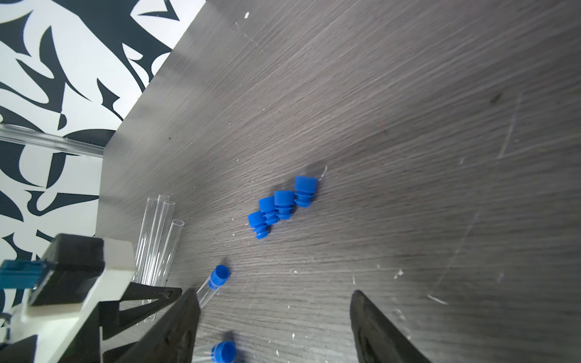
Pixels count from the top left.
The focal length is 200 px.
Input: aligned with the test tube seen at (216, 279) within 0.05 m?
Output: No
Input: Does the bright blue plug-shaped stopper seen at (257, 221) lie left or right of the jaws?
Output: Left, I think.
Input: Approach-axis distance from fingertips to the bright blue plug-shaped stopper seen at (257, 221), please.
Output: Roughly 0.076 m.
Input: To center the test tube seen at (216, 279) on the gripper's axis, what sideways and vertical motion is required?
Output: Move the gripper 0.063 m to the left and 0.077 m down.
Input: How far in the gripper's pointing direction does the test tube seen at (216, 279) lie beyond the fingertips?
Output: Approx. 0.074 m.
